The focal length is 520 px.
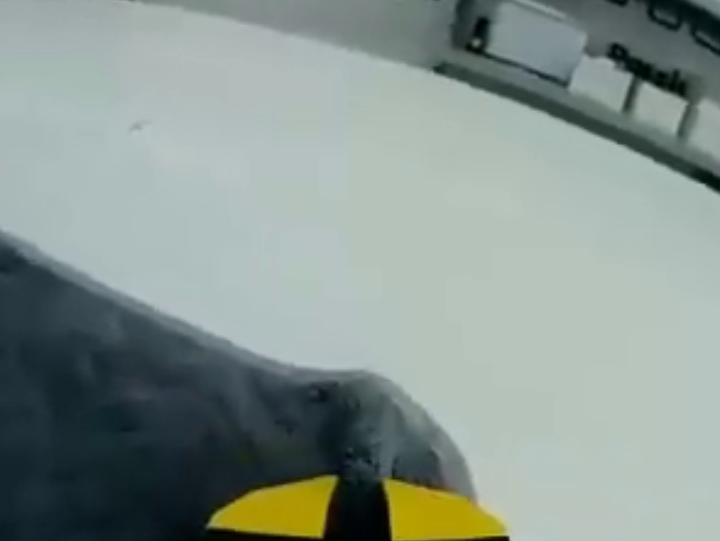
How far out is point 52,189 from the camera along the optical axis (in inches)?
8.24

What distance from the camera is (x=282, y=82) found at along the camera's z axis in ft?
1.590

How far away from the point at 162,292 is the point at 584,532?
0.522 feet

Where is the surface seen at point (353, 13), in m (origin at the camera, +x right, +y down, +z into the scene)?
(-0.022, -1.256, 2.320)

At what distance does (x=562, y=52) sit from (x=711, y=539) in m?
2.073

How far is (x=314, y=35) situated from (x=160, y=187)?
2.455m

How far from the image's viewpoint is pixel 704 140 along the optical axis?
1.820 meters

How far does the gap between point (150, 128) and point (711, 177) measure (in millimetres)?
2625

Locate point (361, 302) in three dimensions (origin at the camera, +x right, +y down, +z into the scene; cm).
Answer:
(0.1, 1.3, 20.3)

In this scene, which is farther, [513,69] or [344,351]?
[513,69]

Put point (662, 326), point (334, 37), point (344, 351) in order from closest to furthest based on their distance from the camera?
point (344, 351) < point (662, 326) < point (334, 37)

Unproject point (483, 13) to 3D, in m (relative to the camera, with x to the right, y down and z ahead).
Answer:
(0.540, -1.096, 1.987)

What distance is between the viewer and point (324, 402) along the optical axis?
139 mm

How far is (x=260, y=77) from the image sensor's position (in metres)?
0.476

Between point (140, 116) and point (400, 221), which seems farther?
point (140, 116)

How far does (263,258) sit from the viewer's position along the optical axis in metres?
0.211

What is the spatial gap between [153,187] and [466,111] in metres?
0.444

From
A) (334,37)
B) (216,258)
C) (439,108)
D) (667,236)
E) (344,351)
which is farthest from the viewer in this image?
(334,37)

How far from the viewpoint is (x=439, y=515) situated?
9.5cm

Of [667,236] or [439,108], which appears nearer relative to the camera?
[667,236]

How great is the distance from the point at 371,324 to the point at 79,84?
317 mm

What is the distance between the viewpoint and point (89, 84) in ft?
1.143

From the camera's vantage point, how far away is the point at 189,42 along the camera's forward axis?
22.24 inches
